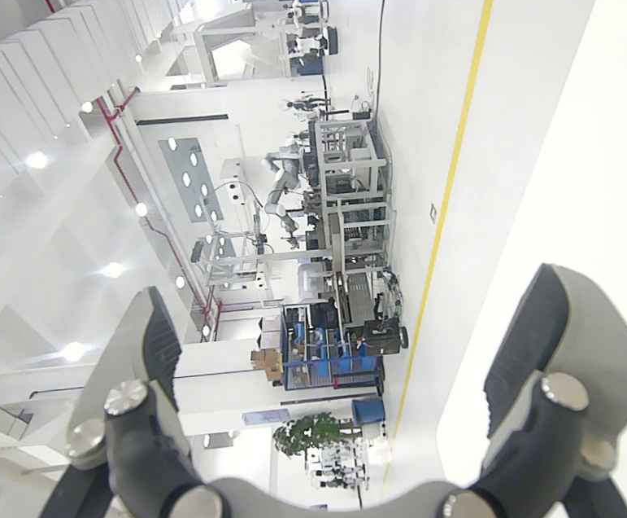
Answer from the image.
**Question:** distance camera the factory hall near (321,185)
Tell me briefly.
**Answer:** I'd estimate 4.12m.

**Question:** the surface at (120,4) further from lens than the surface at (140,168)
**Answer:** no

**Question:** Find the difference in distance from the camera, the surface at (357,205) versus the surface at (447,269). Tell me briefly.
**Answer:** 1.56m more distance.

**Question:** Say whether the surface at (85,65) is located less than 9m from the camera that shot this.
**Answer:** yes

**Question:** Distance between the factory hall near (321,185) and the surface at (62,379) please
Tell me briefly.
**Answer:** It comes to 3.41m.

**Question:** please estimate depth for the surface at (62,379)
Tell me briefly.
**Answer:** 3.92m.

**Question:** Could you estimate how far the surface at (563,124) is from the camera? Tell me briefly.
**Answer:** The surface at (563,124) sits about 0.30m away.

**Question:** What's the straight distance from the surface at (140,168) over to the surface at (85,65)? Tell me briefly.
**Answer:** It's about 2.15m.

